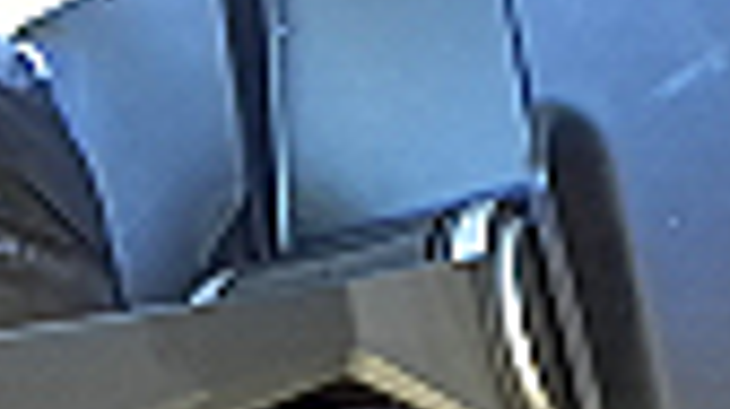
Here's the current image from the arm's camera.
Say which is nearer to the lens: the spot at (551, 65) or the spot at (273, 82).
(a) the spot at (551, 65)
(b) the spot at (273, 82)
a

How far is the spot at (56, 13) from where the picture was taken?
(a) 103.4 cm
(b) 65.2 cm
b

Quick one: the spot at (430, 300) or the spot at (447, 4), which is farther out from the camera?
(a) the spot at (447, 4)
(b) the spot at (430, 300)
a

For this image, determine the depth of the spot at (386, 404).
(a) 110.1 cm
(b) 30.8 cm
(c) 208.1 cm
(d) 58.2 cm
b

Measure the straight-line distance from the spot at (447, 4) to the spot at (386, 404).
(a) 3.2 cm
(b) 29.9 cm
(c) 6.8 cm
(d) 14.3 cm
b

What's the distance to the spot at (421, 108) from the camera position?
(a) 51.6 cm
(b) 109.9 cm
a

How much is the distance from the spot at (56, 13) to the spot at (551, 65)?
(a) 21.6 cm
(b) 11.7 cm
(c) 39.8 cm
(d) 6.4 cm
c

